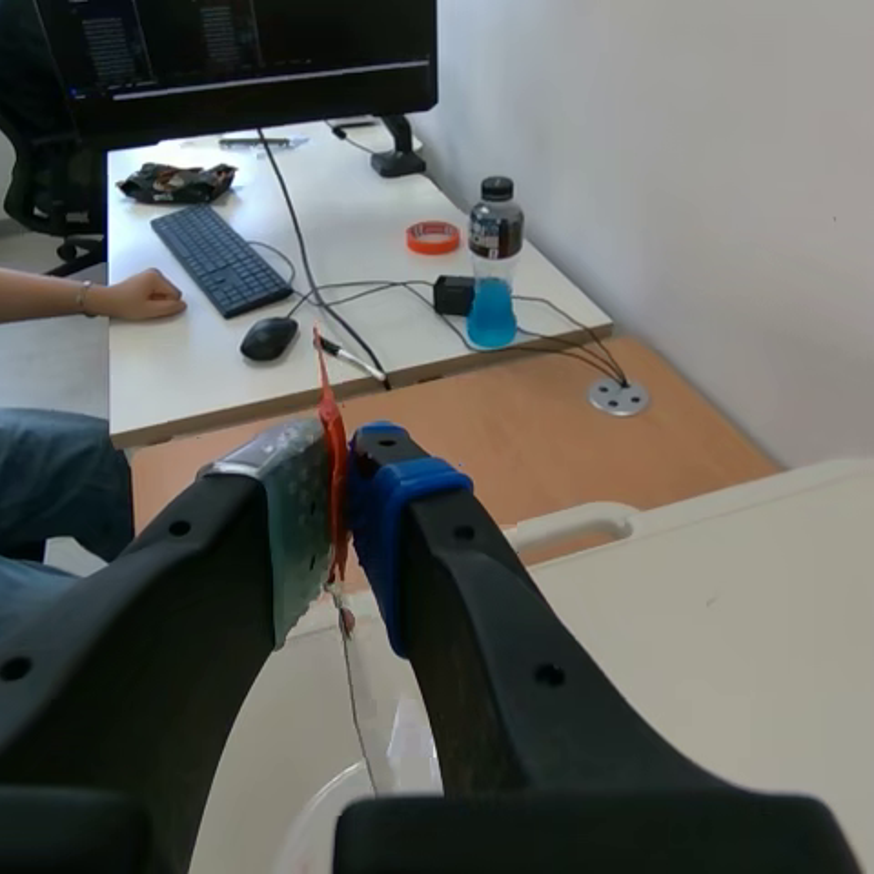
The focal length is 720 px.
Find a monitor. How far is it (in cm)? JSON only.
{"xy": [152, 71], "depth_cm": 109.8}
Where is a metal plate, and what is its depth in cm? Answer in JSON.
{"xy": [609, 396], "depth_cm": 89.8}
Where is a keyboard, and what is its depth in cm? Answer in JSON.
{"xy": [241, 283], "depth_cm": 110.2}
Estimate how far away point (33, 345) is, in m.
2.295
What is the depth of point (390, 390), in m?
0.935
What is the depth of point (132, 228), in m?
1.298
